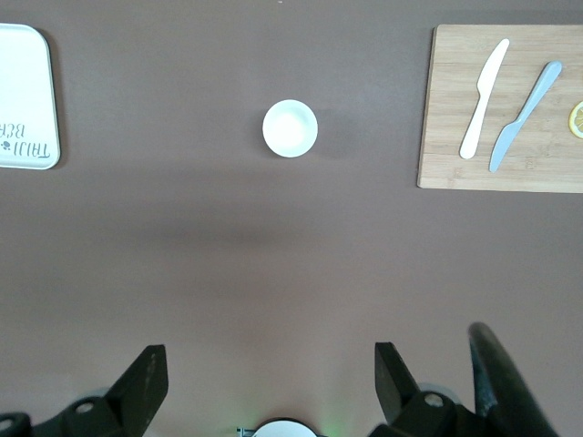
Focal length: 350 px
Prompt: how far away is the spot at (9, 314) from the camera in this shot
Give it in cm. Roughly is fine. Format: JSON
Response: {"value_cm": 67}

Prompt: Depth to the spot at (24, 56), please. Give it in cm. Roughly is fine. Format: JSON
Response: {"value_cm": 55}

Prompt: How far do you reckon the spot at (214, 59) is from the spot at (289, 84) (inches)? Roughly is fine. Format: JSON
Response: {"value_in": 5}

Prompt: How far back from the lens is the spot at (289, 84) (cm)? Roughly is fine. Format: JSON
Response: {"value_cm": 54}

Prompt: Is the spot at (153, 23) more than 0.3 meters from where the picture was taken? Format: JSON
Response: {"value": true}

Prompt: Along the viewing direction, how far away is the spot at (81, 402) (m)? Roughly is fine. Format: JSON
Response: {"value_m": 0.10}

